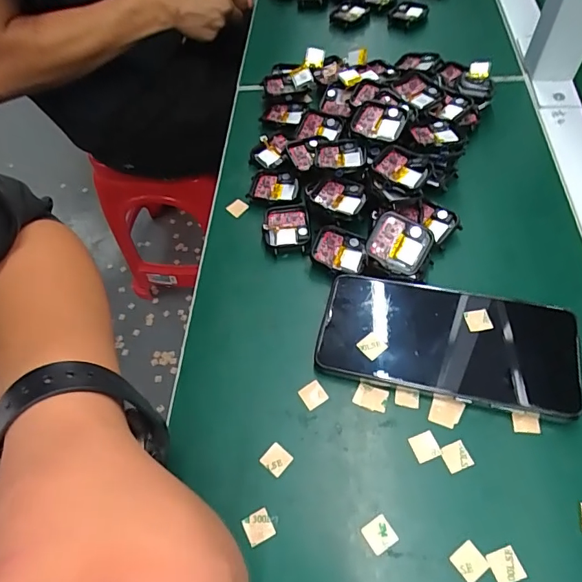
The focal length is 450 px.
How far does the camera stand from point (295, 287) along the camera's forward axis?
0.348m

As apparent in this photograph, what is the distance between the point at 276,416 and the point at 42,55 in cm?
55.1

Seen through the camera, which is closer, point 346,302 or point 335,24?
point 346,302

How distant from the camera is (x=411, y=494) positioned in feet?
0.861

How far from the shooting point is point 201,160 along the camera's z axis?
860 millimetres

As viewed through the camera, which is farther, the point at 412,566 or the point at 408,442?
the point at 408,442

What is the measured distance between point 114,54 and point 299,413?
579mm

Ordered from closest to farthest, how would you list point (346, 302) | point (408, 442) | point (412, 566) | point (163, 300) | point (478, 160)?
1. point (412, 566)
2. point (408, 442)
3. point (346, 302)
4. point (478, 160)
5. point (163, 300)

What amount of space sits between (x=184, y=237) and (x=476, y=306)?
43.76 inches

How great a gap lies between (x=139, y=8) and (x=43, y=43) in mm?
127

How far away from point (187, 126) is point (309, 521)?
2.329 feet

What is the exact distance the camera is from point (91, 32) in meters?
0.554

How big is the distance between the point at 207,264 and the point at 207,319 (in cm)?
5.4

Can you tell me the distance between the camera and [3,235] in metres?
0.263

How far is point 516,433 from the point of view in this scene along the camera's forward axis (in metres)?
0.277

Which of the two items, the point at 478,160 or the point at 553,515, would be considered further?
the point at 478,160

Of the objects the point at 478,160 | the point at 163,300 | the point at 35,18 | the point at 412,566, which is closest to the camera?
the point at 412,566

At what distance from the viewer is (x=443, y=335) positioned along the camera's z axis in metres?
0.302

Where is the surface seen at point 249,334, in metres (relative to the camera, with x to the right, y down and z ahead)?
(-0.030, 0.032, 0.333)

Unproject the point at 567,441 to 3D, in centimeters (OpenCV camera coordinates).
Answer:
(16.5, 9.0, 27.0)

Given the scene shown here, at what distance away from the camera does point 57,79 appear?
0.591m

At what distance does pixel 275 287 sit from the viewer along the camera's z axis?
0.353 meters

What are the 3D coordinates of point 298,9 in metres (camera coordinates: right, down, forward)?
(0.009, -0.346, 0.555)
